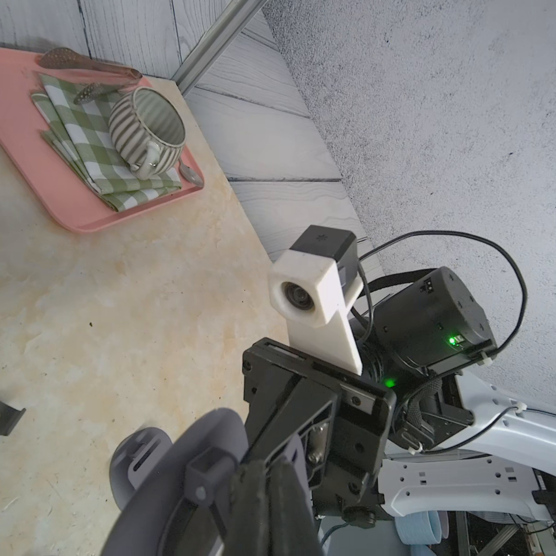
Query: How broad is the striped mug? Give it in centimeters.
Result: 10.7 centimetres
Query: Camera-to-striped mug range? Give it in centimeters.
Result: 41.0 centimetres
